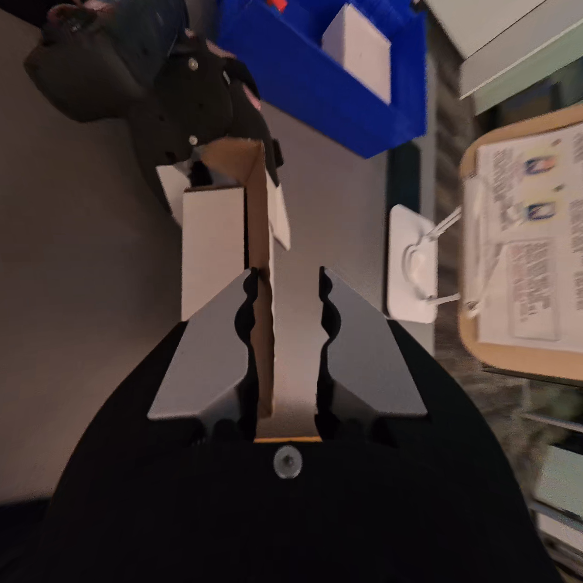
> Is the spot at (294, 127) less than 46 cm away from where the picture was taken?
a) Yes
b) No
a)
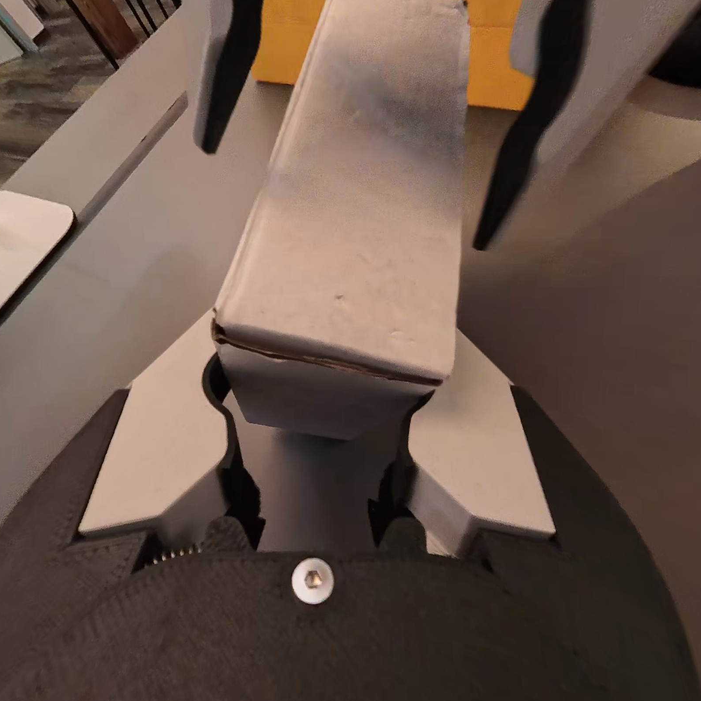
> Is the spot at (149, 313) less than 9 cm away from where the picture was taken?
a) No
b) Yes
a)
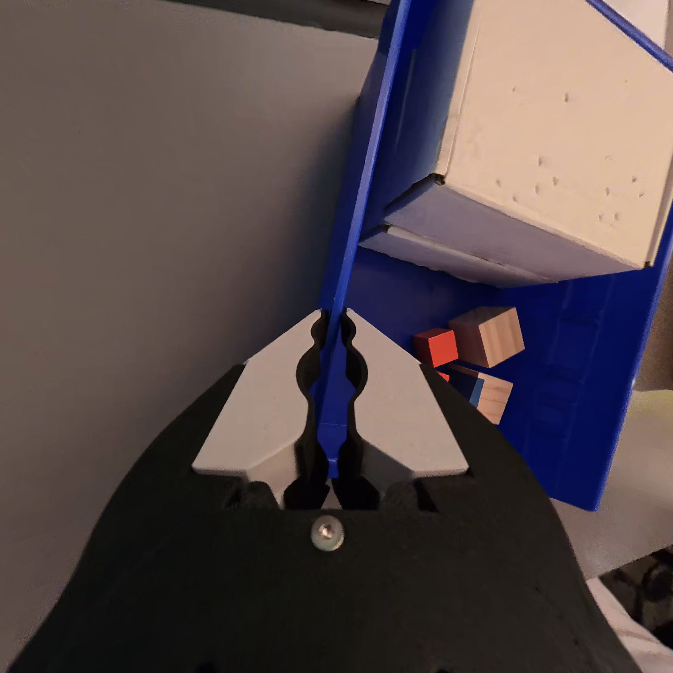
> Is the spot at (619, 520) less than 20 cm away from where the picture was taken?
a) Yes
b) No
b)
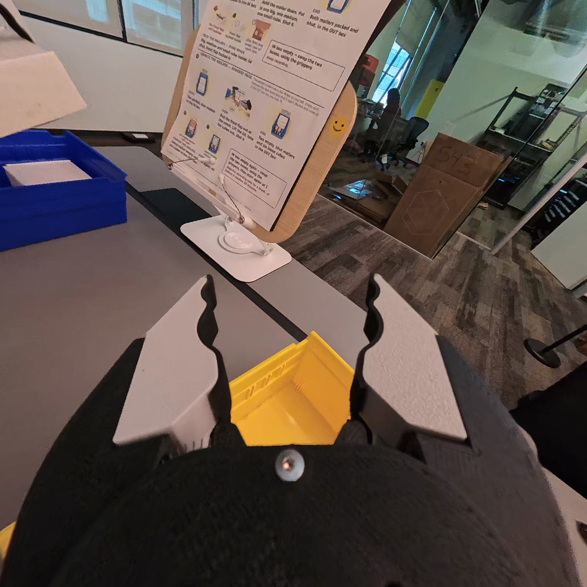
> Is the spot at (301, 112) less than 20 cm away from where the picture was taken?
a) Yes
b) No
b)
